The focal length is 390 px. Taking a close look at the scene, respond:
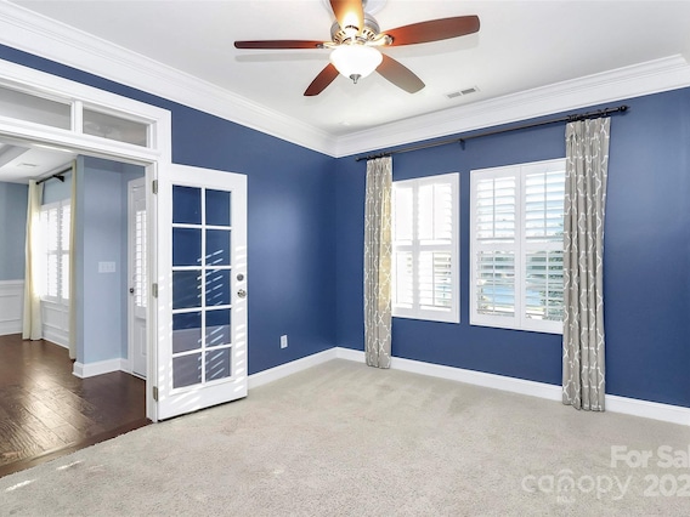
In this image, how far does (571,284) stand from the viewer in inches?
133

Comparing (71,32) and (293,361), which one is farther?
(293,361)

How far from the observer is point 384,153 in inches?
181

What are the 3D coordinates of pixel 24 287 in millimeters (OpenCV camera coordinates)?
(-5456, 486, 6670)

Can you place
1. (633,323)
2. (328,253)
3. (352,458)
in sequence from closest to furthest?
(352,458) → (633,323) → (328,253)

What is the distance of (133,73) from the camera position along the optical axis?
2.97 meters

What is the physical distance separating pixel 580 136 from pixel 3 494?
4.78 m

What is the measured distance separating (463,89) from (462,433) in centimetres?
294

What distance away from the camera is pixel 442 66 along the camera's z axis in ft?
10.2

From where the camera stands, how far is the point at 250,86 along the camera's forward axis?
3492 millimetres

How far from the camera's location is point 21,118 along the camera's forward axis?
2.51m

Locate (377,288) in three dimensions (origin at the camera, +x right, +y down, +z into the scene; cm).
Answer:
(38, 35, 460)

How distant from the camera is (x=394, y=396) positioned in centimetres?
369

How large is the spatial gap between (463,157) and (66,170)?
559 cm

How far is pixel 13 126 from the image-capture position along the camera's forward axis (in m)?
2.38

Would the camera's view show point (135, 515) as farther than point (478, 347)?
No

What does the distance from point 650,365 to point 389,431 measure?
2191mm

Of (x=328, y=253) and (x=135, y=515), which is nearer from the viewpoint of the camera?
(x=135, y=515)

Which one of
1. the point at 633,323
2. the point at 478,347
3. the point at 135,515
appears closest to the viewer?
the point at 135,515

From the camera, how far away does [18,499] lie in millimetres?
2164

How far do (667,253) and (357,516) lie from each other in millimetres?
3047

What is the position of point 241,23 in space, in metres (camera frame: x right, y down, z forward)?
(-0.67, -1.52, 2.52)

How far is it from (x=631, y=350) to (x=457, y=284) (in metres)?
1.57
